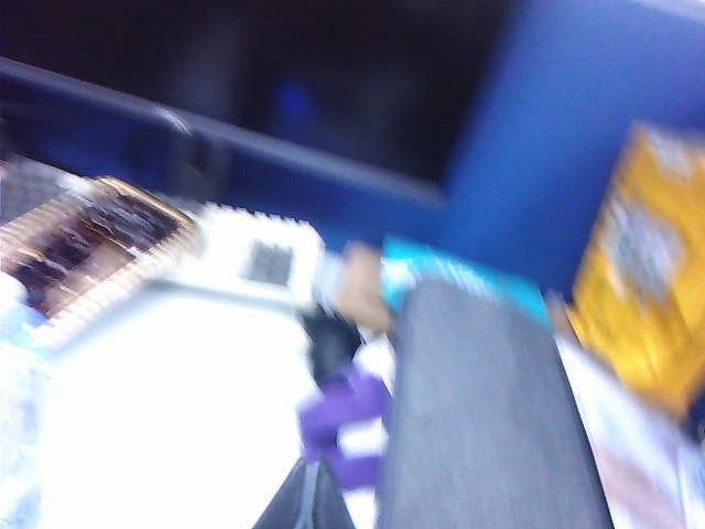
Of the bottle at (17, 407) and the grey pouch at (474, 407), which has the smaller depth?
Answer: the bottle
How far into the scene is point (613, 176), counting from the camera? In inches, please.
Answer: 25.9 inches
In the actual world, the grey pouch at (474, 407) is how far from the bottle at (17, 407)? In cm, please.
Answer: 30.9 centimetres
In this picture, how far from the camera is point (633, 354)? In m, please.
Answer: 0.584 metres
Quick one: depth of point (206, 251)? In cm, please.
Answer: 58.3 centimetres
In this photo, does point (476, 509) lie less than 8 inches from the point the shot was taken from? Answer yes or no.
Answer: no
